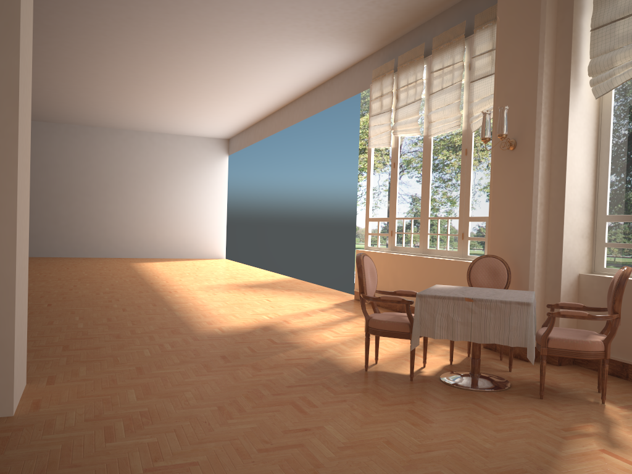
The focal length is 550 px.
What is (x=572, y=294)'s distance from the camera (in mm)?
4752

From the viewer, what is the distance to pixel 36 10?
7.57 metres

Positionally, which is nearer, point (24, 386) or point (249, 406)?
point (249, 406)

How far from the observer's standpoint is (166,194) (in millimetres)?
17567

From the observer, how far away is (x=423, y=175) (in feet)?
24.0

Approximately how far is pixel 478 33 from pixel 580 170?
2377 millimetres

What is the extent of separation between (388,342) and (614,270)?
6.98 feet

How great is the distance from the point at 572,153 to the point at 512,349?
175 cm

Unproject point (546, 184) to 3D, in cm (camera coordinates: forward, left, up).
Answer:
(483, -203, 52)

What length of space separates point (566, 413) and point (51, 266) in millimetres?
12392

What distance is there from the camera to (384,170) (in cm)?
830

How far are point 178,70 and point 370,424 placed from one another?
348 inches

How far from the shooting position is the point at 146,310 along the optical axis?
6978 millimetres

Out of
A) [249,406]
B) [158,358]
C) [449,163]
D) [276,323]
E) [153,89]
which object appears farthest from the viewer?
[153,89]

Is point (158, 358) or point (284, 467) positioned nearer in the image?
point (284, 467)

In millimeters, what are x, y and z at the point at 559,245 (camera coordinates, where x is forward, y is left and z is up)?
(4722, -2101, -20)

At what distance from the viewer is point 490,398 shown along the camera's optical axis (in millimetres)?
3731

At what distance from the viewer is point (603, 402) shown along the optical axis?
12.1ft

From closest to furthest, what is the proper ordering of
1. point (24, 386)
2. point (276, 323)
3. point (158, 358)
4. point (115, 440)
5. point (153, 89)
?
1. point (115, 440)
2. point (24, 386)
3. point (158, 358)
4. point (276, 323)
5. point (153, 89)

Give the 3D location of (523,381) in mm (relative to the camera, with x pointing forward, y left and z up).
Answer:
(4199, -1593, -1055)

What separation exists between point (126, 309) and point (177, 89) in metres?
6.33

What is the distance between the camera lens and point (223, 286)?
394 inches

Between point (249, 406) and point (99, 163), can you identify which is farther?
point (99, 163)
